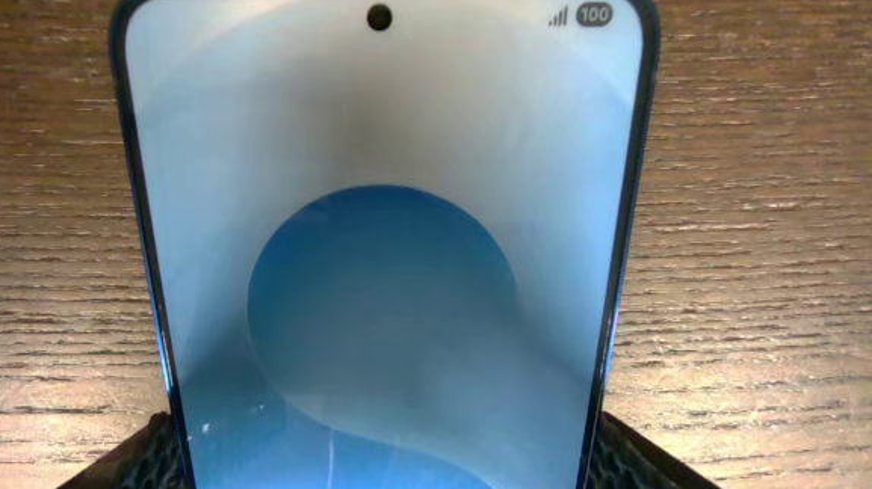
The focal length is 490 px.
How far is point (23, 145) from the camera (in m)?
0.081
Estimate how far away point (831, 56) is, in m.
0.076
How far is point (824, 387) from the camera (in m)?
0.095
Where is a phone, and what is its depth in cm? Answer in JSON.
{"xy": [386, 139], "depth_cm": 6.9}
